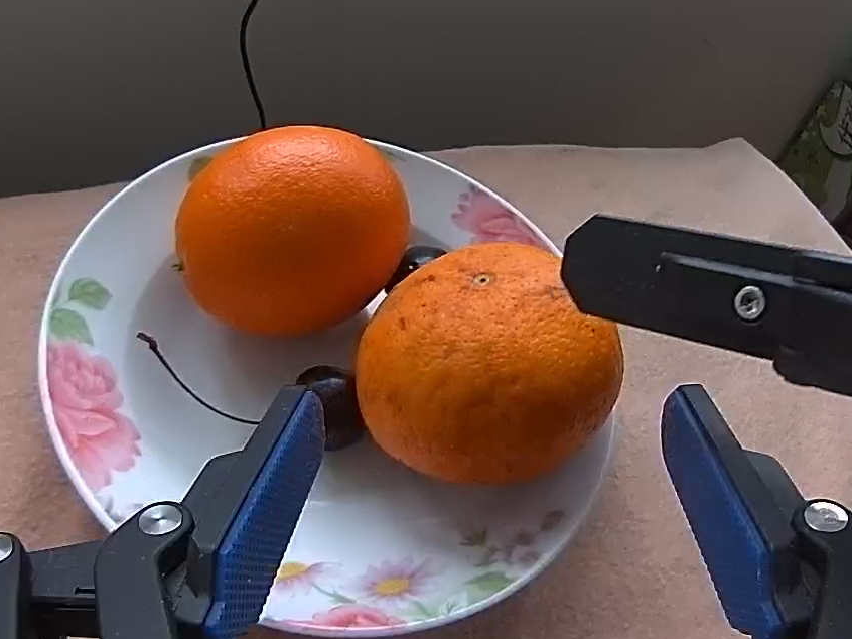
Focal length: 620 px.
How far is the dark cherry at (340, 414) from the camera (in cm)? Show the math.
Actual size ≈ 2.5 cm
Endpoints: (319, 365), (353, 444)
Size in the image = √((353 - 319)² + (444 - 365)²) = 86 px
Distance from the camera = focal length × actual size / size in the image = 620 × 2.5 / 86 = 18.0 cm
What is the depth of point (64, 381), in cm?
13.4
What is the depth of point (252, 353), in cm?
18.9
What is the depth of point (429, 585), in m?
0.135
